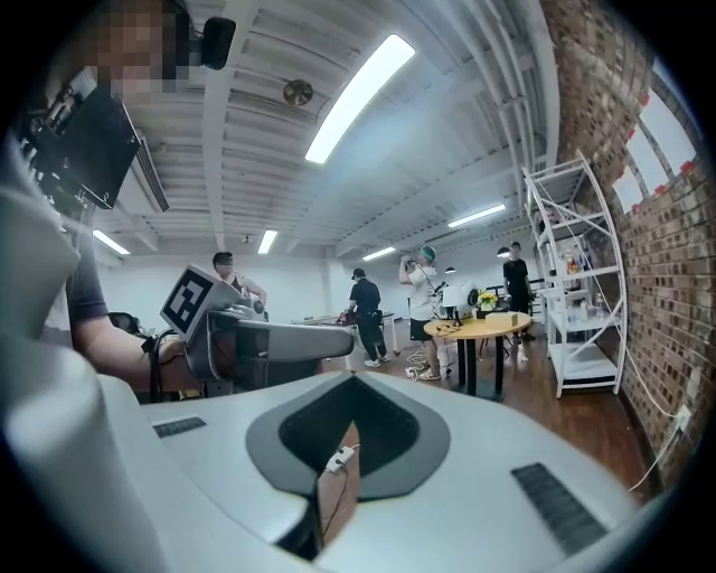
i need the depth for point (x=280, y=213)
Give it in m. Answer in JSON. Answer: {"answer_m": 2.90}
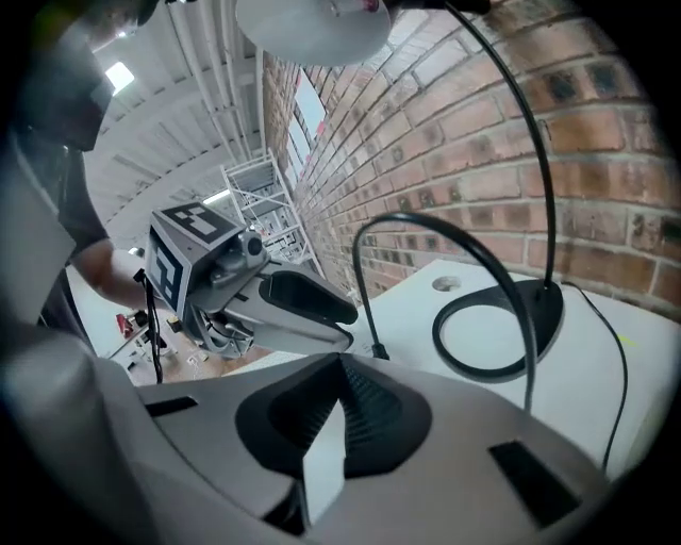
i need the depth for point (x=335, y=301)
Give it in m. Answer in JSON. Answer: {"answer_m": 0.15}
